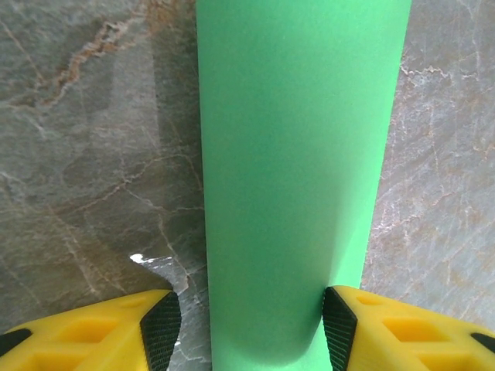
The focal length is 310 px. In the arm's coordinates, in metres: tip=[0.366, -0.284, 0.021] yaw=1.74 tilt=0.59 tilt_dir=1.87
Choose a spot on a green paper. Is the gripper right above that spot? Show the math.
Green paper: pixel (298, 75)
Where the gripper would land: (247, 298)
Offset right in the image ≈ 0.010 m
Offset up in the image ≈ 0.064 m
Image right, in the arm's axes = (cos(yaw), sin(yaw)) = (cos(1.74), sin(1.74)) = (-0.168, 0.986)
Image up, in the arm's axes = (-sin(yaw), cos(yaw)) = (-0.986, -0.168)
Move = offset right × image right + offset up × image up = 0.010 × (-0.168, 0.986) + 0.064 × (-0.986, -0.168) = (-0.065, -0.001) m
Goal = tip + move = (0.366, -0.284) + (-0.065, -0.001) = (0.301, -0.285) m
Length of the move = √((-0.065)² + (-0.001)²) = 0.065 m
Lined up (within 0.02 m)? 0.065 ≥ 0.02, so no
